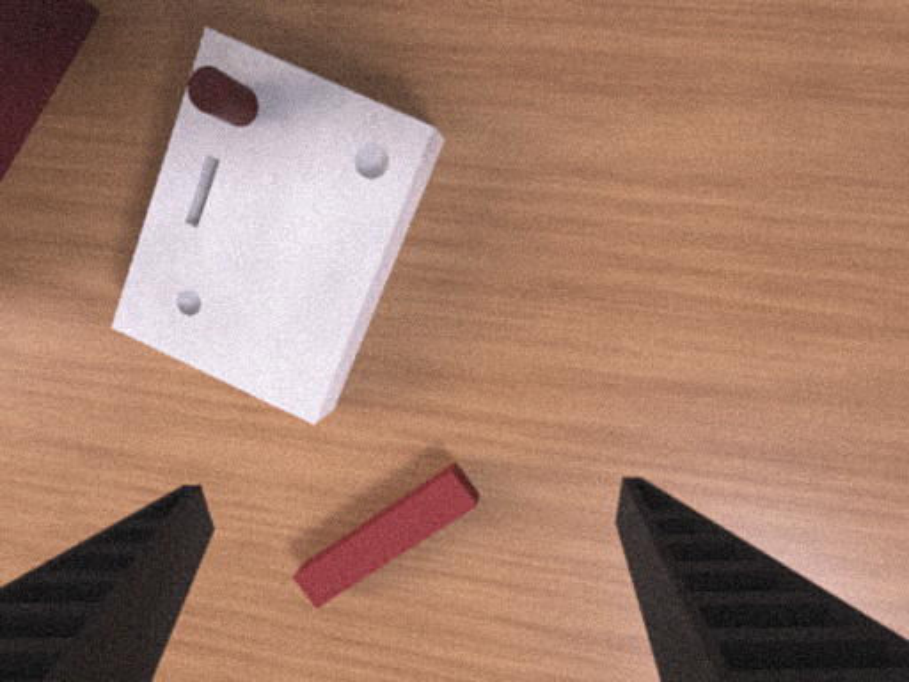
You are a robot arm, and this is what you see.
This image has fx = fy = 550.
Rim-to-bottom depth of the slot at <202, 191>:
0.7 centimeters
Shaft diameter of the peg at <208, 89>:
1.4 centimeters
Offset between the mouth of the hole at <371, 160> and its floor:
0.4 centimeters
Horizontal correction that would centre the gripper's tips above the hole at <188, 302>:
10.7 centimeters
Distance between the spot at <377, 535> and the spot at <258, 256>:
11.6 centimeters
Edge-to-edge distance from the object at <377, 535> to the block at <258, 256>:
4.6 centimeters
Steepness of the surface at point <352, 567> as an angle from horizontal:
0 degrees
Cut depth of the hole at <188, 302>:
0.4 centimeters
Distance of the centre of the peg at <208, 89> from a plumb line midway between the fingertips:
12.5 centimeters
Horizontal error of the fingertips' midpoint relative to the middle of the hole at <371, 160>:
8.4 centimeters
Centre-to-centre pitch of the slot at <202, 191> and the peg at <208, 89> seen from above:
3.3 centimeters
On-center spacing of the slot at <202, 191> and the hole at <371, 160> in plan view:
6.3 centimeters
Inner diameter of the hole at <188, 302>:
1.0 centimeters
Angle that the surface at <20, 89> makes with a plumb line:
0 degrees
